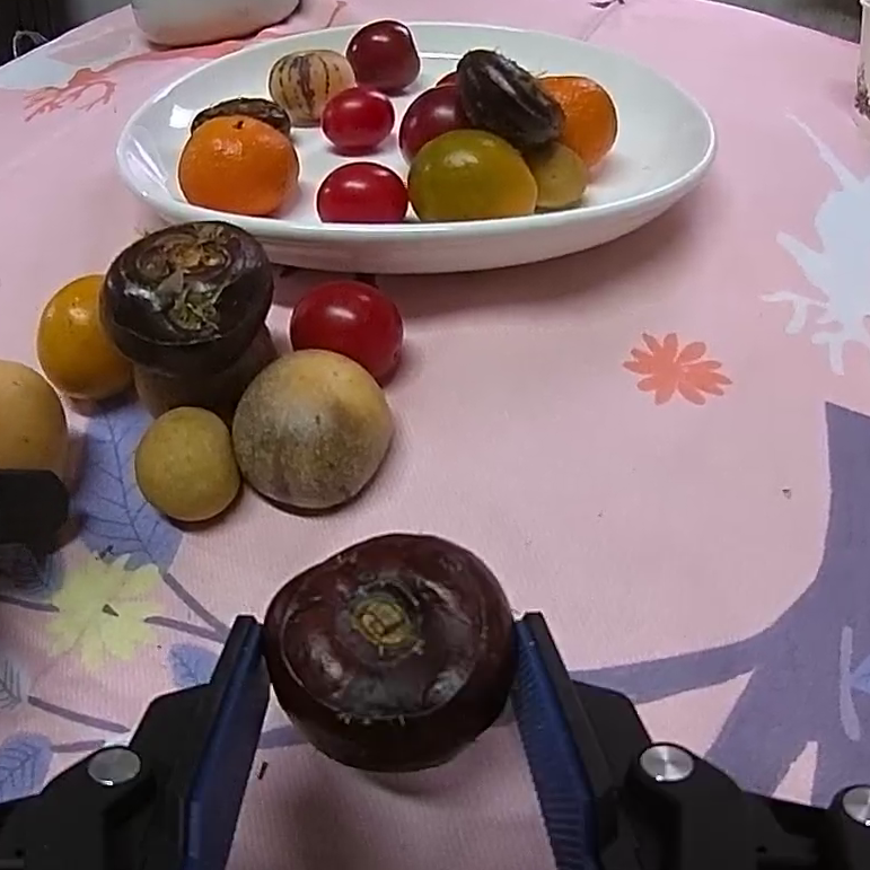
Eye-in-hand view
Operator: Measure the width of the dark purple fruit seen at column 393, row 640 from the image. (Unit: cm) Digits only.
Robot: 4.1
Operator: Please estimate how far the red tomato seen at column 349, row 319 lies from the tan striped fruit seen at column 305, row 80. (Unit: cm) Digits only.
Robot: 17.3
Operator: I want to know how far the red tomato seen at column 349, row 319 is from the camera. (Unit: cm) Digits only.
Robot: 18.8
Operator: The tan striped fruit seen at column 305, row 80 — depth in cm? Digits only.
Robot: 28.8
